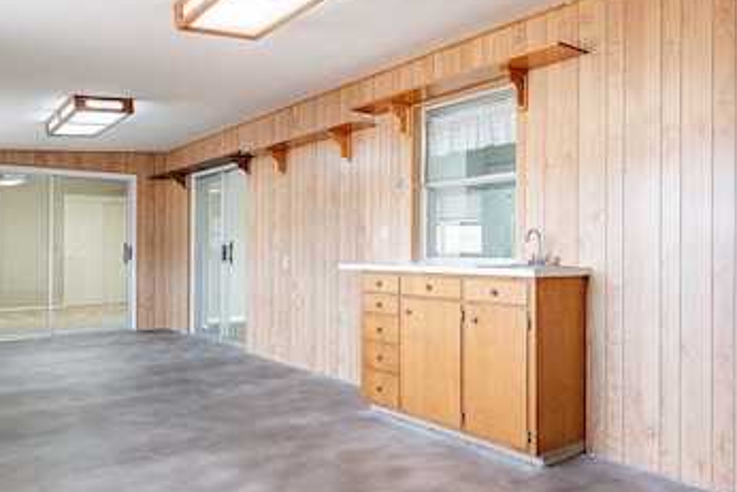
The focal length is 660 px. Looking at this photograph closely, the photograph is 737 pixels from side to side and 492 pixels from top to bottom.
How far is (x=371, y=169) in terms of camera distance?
5.49m

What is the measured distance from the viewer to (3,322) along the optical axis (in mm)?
9986

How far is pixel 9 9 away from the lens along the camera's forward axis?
13.2 ft

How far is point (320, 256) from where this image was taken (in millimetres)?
6271

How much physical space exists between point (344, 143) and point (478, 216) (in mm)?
1712

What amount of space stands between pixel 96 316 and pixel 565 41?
30.1 feet

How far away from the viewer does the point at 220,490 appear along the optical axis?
3.32 m

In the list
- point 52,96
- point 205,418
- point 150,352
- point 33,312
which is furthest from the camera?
point 33,312

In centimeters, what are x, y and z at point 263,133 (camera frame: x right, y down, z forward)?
(-105, -118, 713)

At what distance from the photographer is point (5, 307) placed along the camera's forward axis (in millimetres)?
9909

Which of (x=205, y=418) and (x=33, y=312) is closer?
(x=205, y=418)

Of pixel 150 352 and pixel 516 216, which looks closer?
pixel 516 216

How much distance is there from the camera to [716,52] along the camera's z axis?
284 cm

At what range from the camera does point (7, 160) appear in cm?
946

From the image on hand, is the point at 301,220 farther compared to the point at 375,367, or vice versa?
the point at 301,220

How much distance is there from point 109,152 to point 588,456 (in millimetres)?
8450

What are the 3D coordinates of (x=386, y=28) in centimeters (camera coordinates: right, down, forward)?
(13, -137, 419)

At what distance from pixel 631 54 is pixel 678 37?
0.28 m

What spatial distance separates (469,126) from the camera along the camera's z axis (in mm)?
4531

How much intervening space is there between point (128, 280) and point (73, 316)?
4.12 ft

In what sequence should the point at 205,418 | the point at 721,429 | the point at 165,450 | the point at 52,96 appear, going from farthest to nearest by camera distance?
the point at 52,96, the point at 205,418, the point at 165,450, the point at 721,429

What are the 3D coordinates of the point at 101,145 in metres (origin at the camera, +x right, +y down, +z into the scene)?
(-3.43, -1.33, 9.40)

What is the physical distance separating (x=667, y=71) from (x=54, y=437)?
4179 mm
